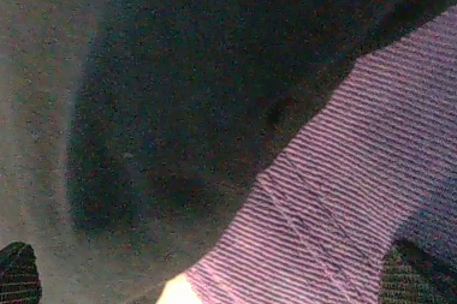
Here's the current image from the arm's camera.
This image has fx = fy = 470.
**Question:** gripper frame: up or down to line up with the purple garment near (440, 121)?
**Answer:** up

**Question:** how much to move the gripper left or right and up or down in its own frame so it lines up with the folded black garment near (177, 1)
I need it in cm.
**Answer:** 1 to the left, 5 up

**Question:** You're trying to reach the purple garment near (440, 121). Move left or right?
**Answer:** right

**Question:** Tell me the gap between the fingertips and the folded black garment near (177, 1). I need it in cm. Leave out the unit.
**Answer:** 5

